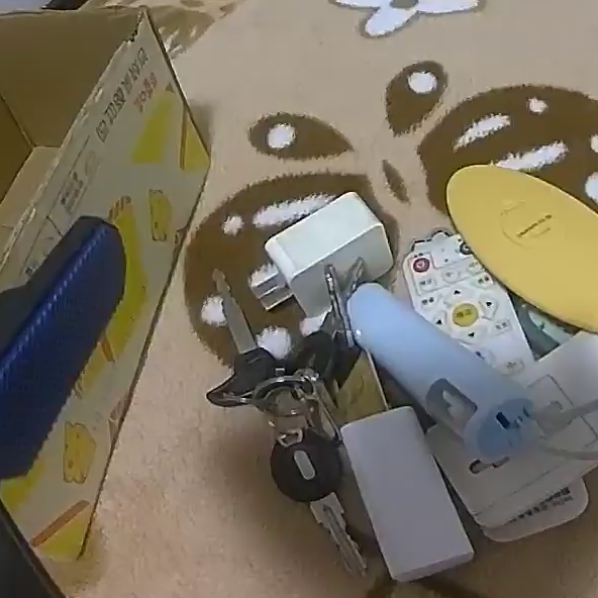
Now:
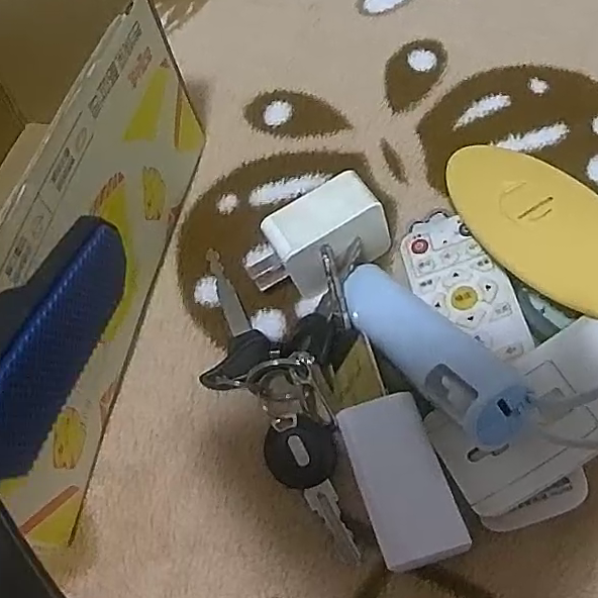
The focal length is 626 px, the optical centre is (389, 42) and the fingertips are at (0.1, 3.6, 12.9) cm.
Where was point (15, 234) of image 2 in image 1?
[26, 255]
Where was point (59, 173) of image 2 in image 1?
[68, 195]
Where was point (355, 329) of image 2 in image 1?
[358, 346]
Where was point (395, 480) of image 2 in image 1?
[398, 492]
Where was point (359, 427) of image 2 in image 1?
[363, 441]
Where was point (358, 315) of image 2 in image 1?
[361, 333]
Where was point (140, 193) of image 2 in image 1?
[147, 215]
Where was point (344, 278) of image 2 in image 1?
[348, 296]
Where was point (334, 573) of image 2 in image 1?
[340, 583]
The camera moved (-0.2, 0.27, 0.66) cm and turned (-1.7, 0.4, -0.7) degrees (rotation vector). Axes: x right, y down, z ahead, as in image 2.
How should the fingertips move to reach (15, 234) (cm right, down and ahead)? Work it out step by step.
In image 1: (26, 255)
Lens distortion: too large to triangulate
Depth ≈ 17.7 cm
Right of the camera ≈ -12.7 cm
Down from the camera ≈ 6.5 cm
From the fingertips = (right, down, depth) - fingertips = (-12.7, 6.5, 17.7) - (0.1, 3.6, 12.9) = (-12.8, 2.9, 4.8) cm
If I closed now, would that point be between the fingertips? no
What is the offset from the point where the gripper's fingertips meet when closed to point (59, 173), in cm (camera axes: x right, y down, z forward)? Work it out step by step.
In image 1: (68, 195)
Lens distortion: too large to triangulate
Depth ≈ 20.6 cm
Right of the camera ≈ -12.3 cm
Down from the camera ≈ 4.9 cm
From the fingertips = (right, down, depth) - fingertips = (-12.3, 4.9, 20.6) - (0.1, 3.6, 12.9) = (-12.4, 1.3, 7.7) cm
If I closed now, would that point be between the fingertips? no
